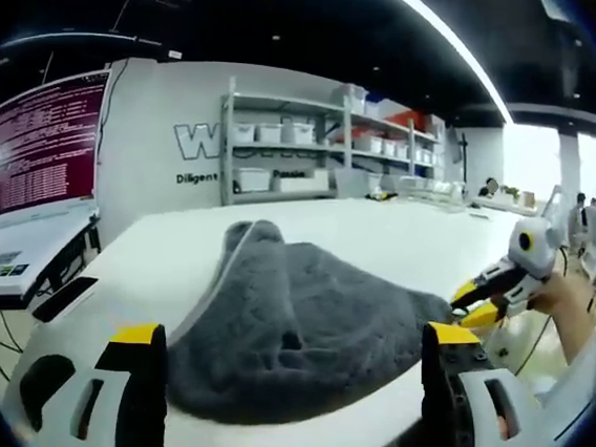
- Estimate the camera's range to the point at 363,347. I need it in m. Just the number.
= 0.17
- What's the depth of the point at 463,272 in this frame? I need it in m. Just the number.
= 0.34
- Tell me how far it is between the point at 285,291 and the point at 363,347. I need it in m. Just the number.
= 0.10
- which one closer to camera, the point at 285,291 or the point at 225,97?
= point at 285,291
- How far does the camera sit from the point at 245,91? I need it in m. Just the number.
= 2.62
